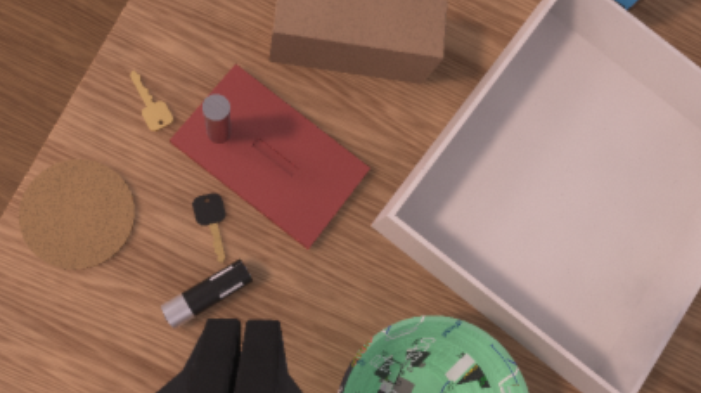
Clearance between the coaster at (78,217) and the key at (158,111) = 4.4 cm
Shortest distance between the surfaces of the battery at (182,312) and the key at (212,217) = 0.7 cm
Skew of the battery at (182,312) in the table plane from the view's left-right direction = 32 degrees
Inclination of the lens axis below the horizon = 75 degrees
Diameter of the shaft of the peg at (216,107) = 1.9 cm
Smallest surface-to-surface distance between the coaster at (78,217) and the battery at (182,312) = 5.5 cm
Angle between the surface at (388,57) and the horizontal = 89 degrees
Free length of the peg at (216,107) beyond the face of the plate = 6.3 cm
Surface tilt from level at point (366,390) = 52 degrees
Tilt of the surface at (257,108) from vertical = 90 degrees
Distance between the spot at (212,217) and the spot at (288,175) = 7.0 cm
